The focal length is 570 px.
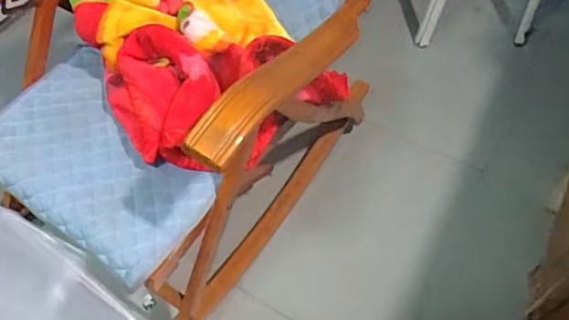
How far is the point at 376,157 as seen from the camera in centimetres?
175.3

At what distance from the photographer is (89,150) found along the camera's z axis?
3.304ft

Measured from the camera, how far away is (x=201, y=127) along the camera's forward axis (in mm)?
768

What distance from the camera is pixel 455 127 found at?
166.9 cm

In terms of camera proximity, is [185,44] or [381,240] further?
[381,240]

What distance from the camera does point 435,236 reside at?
1.643 m

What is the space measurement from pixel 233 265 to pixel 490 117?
0.849 m

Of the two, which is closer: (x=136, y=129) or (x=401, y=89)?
(x=136, y=129)

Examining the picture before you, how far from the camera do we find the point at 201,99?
97.5 centimetres

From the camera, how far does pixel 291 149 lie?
1.415 meters

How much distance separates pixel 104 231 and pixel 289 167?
588mm

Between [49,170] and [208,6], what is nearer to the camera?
[49,170]

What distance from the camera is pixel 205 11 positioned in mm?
1077

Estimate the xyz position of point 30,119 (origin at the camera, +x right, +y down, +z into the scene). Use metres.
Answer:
(-0.485, -0.076, 1.029)

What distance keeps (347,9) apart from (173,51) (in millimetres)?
328

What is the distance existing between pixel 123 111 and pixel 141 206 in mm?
184

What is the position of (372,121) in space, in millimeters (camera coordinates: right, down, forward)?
(251, -115, 1734)

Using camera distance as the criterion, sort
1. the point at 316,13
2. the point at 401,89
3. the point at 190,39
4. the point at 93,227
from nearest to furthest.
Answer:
the point at 93,227 → the point at 190,39 → the point at 316,13 → the point at 401,89

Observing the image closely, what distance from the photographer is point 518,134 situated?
1618 mm

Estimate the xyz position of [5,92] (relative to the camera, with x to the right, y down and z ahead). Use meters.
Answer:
(-0.824, -0.199, 1.573)

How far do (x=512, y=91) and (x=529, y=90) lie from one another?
0.043 m

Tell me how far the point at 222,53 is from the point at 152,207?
1.052 ft

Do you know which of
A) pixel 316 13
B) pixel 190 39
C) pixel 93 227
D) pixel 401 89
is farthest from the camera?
pixel 401 89
